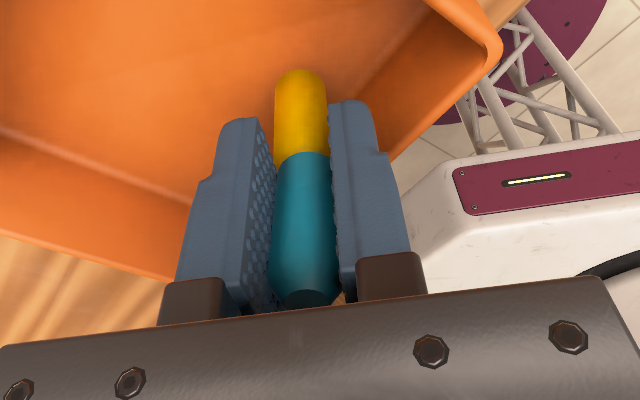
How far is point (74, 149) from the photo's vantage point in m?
0.18

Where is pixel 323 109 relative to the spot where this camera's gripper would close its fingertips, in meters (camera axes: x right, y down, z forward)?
(0.005, -0.018, 0.014)

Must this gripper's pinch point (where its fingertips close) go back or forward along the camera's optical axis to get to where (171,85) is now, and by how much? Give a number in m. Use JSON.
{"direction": "forward", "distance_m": 0.026}

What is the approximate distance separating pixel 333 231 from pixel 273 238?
1.4 centimetres

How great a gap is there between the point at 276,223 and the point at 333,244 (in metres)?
0.02

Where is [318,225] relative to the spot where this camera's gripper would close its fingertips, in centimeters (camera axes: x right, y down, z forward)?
(0.4, 1.7, -2.8)

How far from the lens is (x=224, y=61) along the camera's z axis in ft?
0.49

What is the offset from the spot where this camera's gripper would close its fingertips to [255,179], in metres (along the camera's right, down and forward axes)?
(-0.011, 0.006, -0.025)

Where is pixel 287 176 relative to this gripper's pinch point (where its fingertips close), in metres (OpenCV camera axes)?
(-0.005, 0.005, -0.012)

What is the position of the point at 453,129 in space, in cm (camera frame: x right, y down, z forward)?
(34.0, -18.0, 114.8)

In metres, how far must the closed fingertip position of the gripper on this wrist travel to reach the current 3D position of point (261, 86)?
0.04

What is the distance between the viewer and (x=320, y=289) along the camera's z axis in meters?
0.09

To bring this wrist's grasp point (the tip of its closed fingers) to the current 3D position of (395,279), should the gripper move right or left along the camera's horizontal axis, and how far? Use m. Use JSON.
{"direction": "right", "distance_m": 0.017}

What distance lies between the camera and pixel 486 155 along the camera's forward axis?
1.216 ft

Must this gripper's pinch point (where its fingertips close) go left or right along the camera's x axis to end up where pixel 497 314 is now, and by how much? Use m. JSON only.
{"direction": "right", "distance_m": 0.029}

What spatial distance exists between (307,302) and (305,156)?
0.04m

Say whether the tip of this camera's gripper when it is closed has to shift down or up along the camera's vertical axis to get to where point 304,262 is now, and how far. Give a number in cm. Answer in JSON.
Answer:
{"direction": "down", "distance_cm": 2.4}

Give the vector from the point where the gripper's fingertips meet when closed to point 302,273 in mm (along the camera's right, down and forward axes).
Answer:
(0, 27, -36)

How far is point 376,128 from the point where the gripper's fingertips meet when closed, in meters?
0.03

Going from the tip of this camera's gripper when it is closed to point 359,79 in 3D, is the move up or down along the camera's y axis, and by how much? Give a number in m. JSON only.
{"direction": "up", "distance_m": 0.031}
